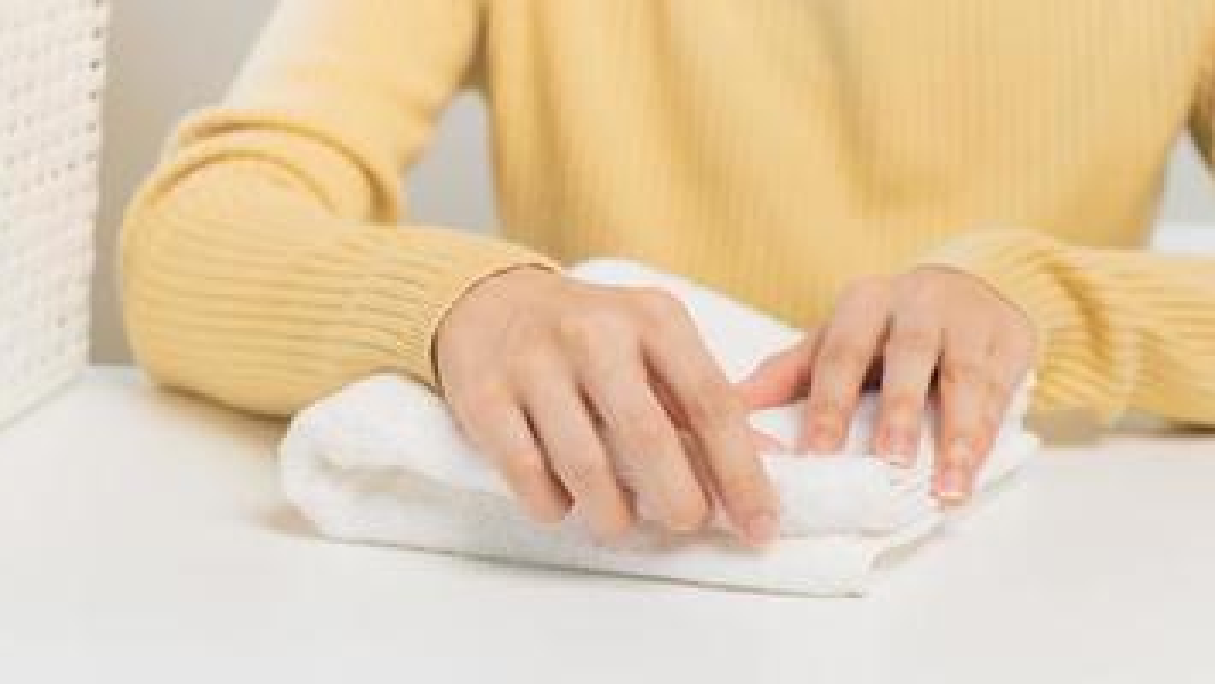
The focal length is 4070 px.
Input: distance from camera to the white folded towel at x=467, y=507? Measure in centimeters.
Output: 174.2 cm
